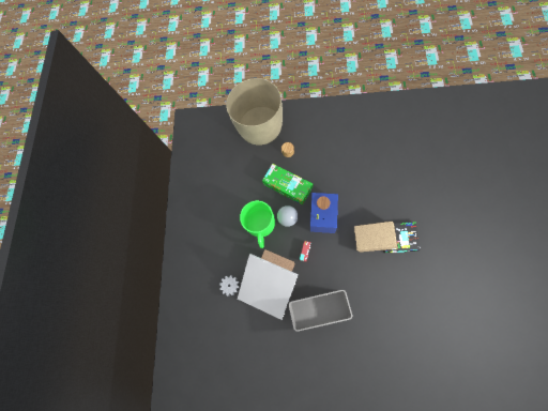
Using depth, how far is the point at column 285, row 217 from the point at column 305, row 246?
Around 9 cm

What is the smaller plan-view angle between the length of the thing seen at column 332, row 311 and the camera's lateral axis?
Around 12 degrees

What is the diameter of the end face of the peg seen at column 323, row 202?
Around 3 cm

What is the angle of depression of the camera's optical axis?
Around 72 degrees

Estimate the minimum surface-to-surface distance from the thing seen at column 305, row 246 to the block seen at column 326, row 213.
Around 3 cm

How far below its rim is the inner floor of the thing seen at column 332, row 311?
Around 7 cm

